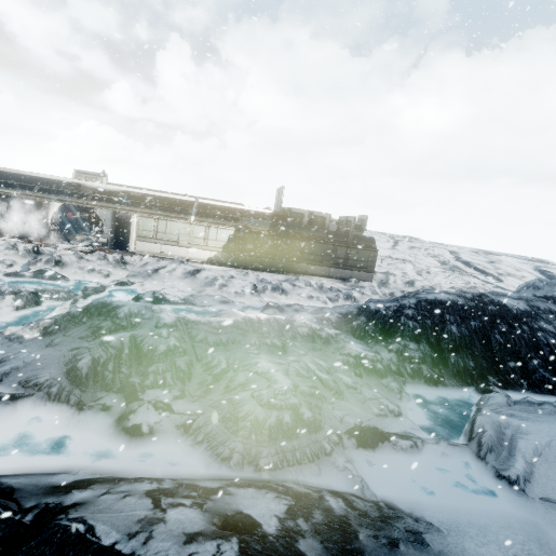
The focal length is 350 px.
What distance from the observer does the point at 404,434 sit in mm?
8612

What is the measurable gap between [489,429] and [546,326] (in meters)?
10.6

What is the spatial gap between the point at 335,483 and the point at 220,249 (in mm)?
20137

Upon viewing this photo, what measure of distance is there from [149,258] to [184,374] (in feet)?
56.6

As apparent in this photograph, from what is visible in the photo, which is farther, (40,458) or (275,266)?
(275,266)

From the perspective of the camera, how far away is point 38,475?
521 centimetres

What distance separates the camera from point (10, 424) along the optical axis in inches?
261

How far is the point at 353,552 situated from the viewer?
4620 millimetres

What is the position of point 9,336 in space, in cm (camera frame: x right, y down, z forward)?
(-803, 174, 988)

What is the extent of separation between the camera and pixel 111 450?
6503 millimetres

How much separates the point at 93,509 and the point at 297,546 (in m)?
2.51

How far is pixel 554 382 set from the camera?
1341 cm

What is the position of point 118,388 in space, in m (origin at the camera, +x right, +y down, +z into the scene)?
(-3.74, 2.57, 7.86)

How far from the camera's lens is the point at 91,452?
643cm

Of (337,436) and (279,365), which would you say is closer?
(337,436)

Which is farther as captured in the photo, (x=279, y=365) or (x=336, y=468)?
(x=279, y=365)

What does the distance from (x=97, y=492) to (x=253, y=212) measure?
2462 centimetres

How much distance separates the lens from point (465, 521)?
246 inches

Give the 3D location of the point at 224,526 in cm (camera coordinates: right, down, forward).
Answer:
(-62, 284, 391)

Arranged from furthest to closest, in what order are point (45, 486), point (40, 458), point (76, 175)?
point (76, 175) → point (40, 458) → point (45, 486)

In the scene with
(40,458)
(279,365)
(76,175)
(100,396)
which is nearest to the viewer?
(40,458)

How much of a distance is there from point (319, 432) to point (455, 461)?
3.33m

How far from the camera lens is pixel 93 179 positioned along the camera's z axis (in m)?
28.0
